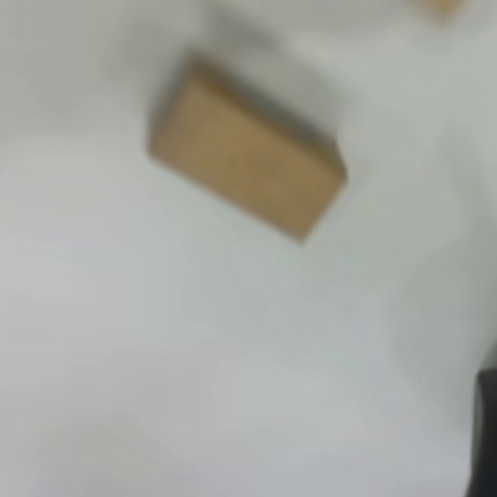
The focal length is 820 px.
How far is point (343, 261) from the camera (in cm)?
31.8
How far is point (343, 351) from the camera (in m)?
0.34
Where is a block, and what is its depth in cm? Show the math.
Position in the image: (231, 141)
Edges: (170, 104), (333, 200)
Size in pixels = √((333 - 170)² + (200 - 104)²) = 189 px
Real size ≈ 6.2 cm
Depth = focal length · real size / size in pixels = 820 · 6.2 / 189 = 26.9 cm
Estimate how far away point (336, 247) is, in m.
0.31
